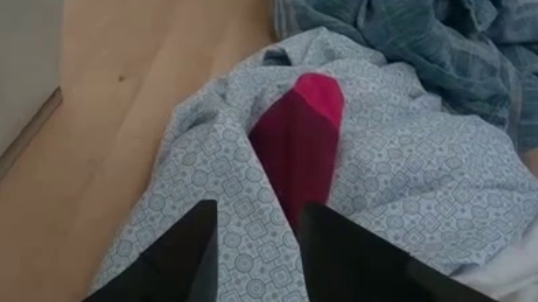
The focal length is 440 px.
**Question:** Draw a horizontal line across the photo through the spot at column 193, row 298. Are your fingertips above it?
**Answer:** Yes

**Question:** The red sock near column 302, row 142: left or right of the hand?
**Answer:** Right

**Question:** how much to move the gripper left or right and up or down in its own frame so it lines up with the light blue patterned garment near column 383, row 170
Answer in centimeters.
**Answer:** 7 centimeters to the right, then 3 centimeters down

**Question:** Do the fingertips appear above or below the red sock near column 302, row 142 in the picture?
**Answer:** Below

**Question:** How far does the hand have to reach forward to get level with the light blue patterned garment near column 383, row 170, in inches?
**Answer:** 5 inches

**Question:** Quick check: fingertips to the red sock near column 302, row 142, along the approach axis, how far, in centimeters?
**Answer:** 10 centimeters

